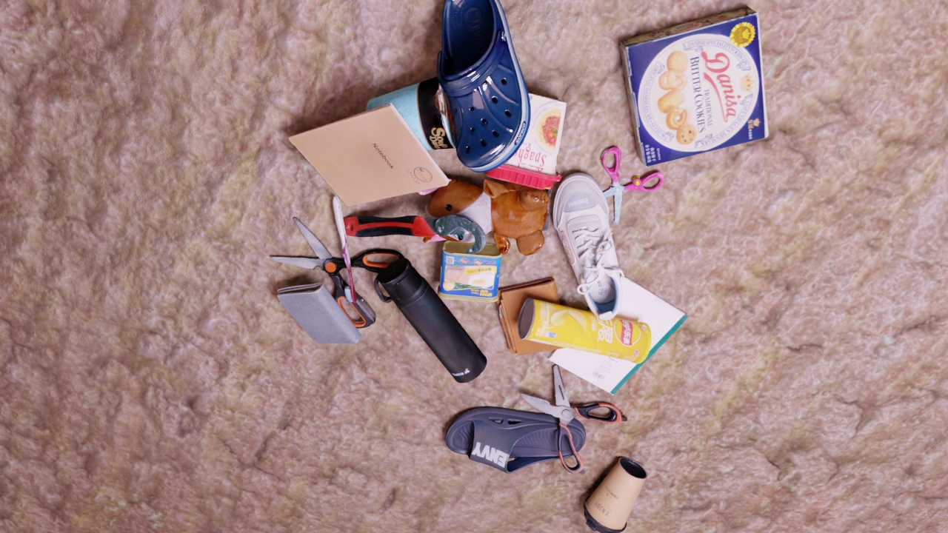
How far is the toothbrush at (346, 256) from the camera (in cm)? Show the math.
Edge pixels: (334, 195), (352, 303)
True size parallel to the image plane ~ 17.7 cm
Size in the image = sqrt((352 - 334)**2 + (303 - 195)**2) = 109 px
Focal length ~ 680 px
Depth = focal length * true size / size in the image = 680 * 17.7 / 109 = 110.4 cm
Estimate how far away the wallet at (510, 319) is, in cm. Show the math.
Edge pixels: (528, 281), (528, 354)
True size parallel to the image plane ~ 12.5 cm
Size in the image = 354 - 281 = 73 px
Depth = focal length * true size / size in the image = 680 * 12.5 / 73 = 116.4 cm
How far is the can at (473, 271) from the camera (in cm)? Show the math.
Edge pixels: (440, 271), (500, 271)
True size parallel to the image plane ~ 9.7 cm
Size in the image = 500 - 440 = 60 px
Depth = focal length * true size / size in the image = 680 * 9.7 / 60 = 109.9 cm
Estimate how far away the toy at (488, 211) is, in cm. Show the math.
Edge pixels: (428, 202), (544, 226)
True size parallel to the image plane ~ 18.0 cm
Size in the image = sqrt((544 - 428)**2 + (226 - 202)**2) = 118 px
Depth = focal length * true size / size in the image = 680 * 18.0 / 118 = 103.7 cm
